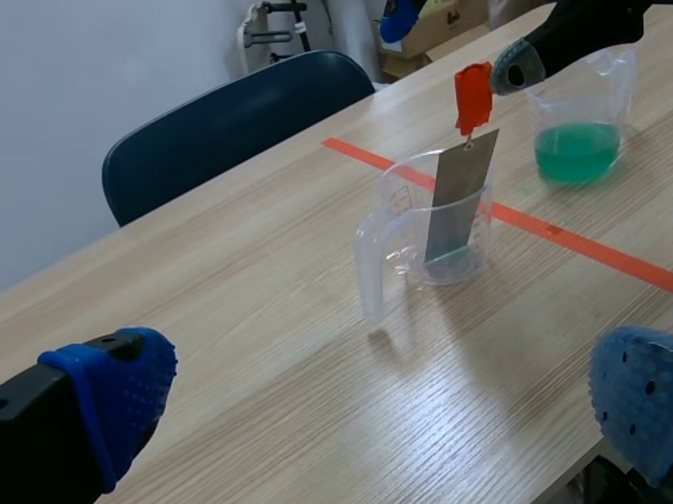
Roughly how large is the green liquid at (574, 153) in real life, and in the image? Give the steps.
Real size ≈ 7.3 cm
Endpoints: (535, 153), (617, 153)
Apparent size = 617 − 535 = 82 px
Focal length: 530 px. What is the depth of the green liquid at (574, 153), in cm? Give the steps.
Depth = focal length × real size / apparent size = 530 × 7.3 / 82 = 47.2 cm
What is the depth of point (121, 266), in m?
0.61
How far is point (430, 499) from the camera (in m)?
0.31
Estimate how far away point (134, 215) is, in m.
0.70
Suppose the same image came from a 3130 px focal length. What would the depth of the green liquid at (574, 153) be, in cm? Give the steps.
Depth = focal length × real size / apparent size = 3130 × 7.3 / 82 = 278.6 cm
